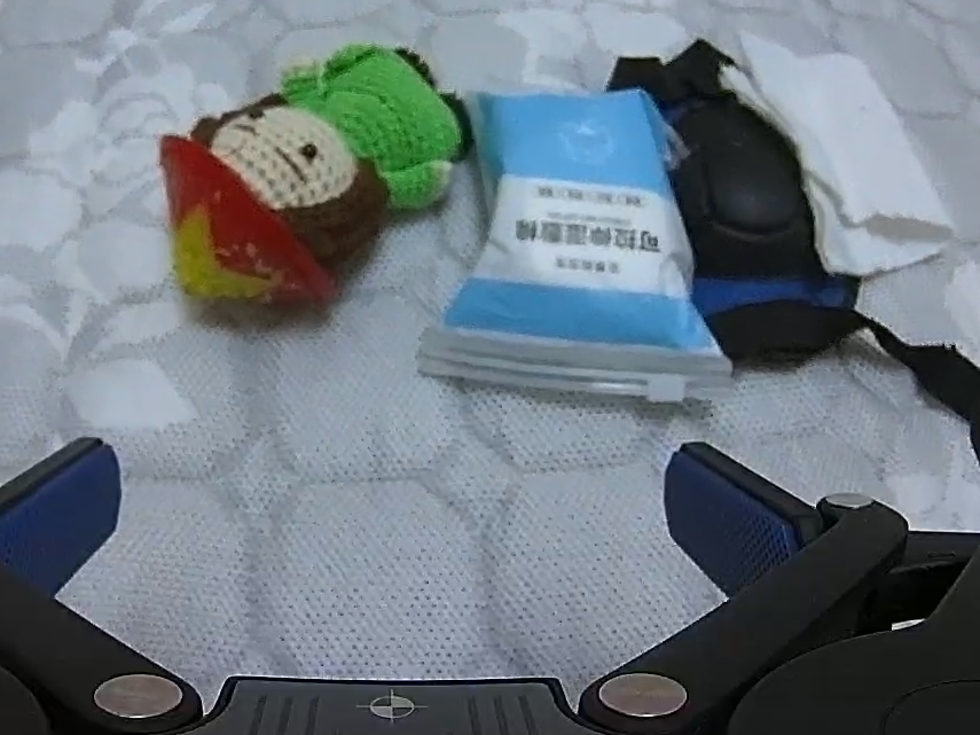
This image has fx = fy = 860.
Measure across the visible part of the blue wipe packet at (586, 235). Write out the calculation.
True size ≈ 10.1 cm
Opposite edges: (571, 390), (600, 94)
Size in pixels = √((600 − 571)² + (390 − 94)²) = 297 px
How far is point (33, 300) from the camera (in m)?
0.295
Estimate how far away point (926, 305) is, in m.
0.284
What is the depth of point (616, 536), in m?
0.241
